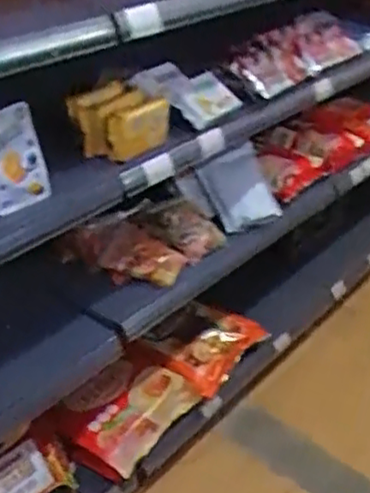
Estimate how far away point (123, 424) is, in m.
1.552
